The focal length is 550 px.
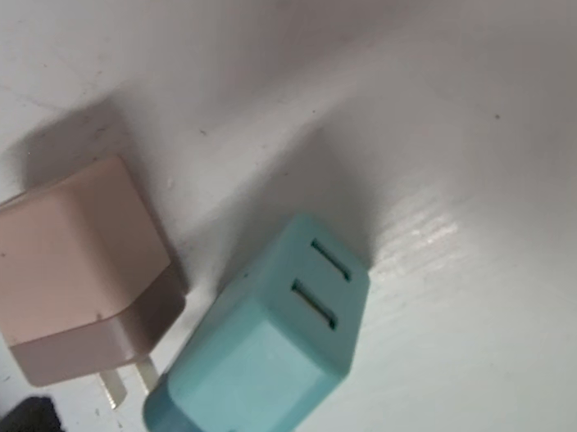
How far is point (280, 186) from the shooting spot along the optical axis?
0.146m

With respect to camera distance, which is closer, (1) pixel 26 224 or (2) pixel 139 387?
(1) pixel 26 224

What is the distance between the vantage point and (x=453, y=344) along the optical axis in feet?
0.493

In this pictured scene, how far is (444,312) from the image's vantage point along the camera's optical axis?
0.482 ft

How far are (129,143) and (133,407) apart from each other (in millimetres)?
84

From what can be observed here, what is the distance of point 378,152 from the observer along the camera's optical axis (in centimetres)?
13.4

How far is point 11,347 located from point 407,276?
0.104m

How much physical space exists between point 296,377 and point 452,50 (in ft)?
0.240

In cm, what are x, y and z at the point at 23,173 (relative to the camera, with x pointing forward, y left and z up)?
(16.8, 7.6, 1.3)

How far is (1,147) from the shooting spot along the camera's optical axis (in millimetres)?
166

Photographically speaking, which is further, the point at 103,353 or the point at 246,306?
the point at 103,353

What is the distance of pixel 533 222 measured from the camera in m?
0.130

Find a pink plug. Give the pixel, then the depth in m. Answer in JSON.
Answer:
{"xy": [70, 273], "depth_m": 0.143}

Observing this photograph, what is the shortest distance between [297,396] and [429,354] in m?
0.049

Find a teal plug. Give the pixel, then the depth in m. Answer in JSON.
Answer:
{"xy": [259, 348], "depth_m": 0.118}

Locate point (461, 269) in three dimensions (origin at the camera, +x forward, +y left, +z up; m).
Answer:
(0.141, -0.044, -0.012)

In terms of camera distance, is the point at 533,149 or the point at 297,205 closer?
the point at 533,149

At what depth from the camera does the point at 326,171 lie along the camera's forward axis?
0.460ft

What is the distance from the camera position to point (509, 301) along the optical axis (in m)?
0.140
